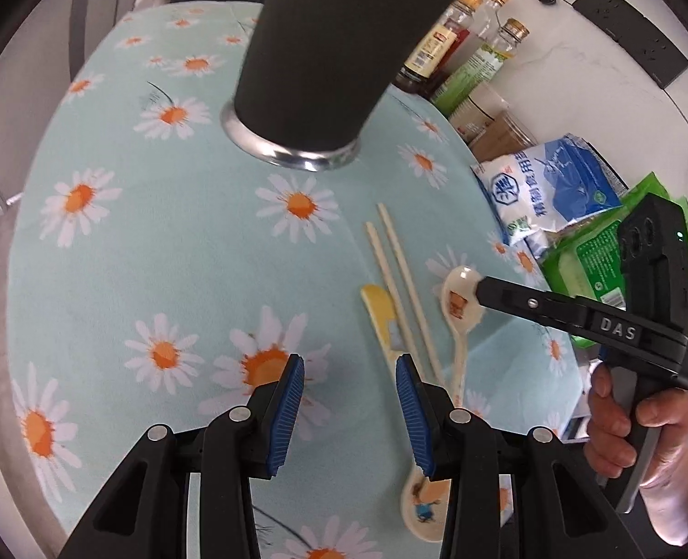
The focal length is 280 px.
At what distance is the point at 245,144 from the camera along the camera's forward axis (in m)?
0.17

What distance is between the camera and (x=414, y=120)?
0.30 m

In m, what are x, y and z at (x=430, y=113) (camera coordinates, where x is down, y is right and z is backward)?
(-0.238, 0.121, -0.341)

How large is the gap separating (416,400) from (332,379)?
0.195ft

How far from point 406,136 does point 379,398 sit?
26.0 centimetres

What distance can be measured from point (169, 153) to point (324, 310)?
146mm

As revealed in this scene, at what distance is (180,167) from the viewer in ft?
0.49

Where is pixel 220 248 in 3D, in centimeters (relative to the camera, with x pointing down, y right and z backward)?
(-1.7, -6.5, -14.0)

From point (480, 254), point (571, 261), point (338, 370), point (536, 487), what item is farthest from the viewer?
point (571, 261)

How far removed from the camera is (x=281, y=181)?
6.92 inches

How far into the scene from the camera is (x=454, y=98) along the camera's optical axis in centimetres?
32.3

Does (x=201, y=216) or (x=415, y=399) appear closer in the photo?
(x=415, y=399)

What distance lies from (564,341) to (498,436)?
0.932ft

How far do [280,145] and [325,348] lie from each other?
13.7cm

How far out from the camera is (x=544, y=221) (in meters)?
0.27

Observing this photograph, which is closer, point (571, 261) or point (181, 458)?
point (181, 458)

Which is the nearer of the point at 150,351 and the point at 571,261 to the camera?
the point at 150,351

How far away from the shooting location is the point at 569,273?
0.26 meters

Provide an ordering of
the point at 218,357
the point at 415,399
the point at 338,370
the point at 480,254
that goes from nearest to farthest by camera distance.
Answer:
1. the point at 415,399
2. the point at 218,357
3. the point at 338,370
4. the point at 480,254

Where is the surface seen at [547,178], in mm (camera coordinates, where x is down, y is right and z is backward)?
(-123, 237, -253)

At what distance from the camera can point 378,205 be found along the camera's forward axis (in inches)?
8.00

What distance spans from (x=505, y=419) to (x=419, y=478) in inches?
3.80

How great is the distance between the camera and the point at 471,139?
0.33 m
